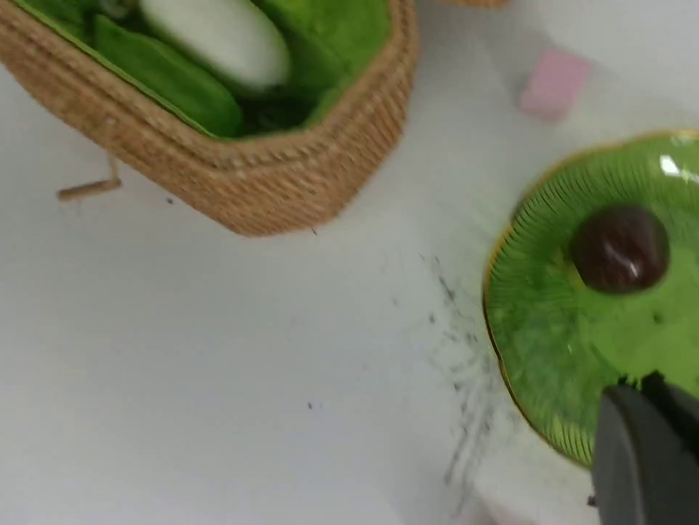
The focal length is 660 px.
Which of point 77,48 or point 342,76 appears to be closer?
point 77,48

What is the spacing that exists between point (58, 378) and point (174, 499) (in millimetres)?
111

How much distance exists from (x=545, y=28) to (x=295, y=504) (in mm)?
393

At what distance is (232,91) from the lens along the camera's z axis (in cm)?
43.4

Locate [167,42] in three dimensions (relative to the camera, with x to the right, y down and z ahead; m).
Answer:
(-0.117, -0.142, 0.439)

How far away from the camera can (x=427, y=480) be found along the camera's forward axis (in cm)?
41.7

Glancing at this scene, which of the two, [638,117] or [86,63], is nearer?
[86,63]

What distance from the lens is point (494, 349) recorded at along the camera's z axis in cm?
43.4

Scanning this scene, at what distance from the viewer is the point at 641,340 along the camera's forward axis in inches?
17.24

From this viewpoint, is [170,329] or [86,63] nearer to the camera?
[86,63]

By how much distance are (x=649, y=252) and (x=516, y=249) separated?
85 mm

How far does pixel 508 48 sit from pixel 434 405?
277mm

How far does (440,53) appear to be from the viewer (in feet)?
1.66

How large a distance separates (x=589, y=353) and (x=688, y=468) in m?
0.37

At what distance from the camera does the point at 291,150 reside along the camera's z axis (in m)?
0.35

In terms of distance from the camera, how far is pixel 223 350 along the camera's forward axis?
0.45 metres

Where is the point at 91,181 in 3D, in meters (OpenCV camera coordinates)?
(-0.184, -0.058, 0.484)

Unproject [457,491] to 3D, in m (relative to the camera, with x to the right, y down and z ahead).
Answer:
(0.068, 0.145, 0.414)

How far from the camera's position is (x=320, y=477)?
1.379ft

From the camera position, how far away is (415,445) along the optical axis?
0.42m

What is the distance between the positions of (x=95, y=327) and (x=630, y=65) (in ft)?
1.42
